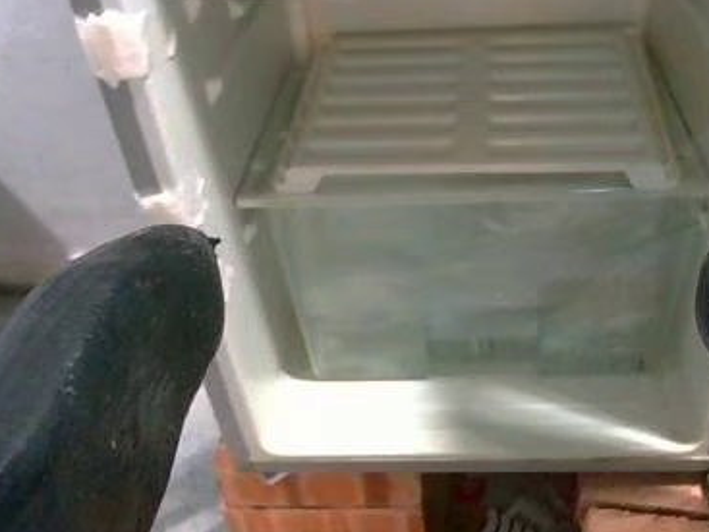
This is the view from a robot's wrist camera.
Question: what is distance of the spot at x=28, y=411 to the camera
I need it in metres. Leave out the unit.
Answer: 0.063

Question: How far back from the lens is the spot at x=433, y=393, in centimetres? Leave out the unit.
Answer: 74.8

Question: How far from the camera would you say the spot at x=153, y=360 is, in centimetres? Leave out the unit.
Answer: 8.2

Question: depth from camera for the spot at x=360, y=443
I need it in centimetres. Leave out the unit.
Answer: 72.2

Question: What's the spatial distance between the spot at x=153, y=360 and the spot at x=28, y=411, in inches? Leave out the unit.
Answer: 0.8

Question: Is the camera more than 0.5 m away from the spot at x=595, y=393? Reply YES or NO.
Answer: YES

